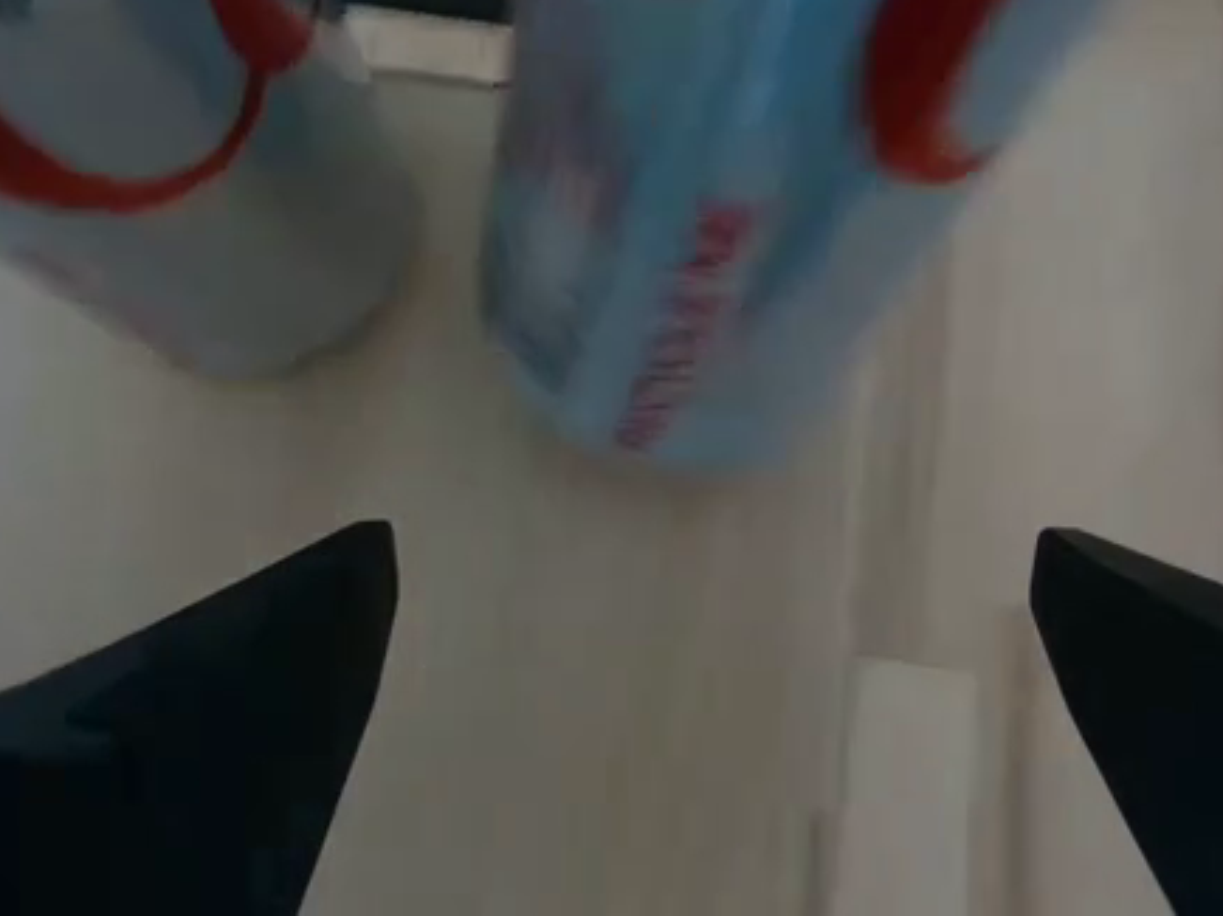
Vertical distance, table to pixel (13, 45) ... 3.8 in
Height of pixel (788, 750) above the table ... 0.0 in
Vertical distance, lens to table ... 6.9 in
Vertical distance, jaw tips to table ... 2.5 in
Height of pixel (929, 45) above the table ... 4.2 in
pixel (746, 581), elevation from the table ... 0.0 in
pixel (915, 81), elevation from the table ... 4.1 in
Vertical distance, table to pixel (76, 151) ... 3.2 in
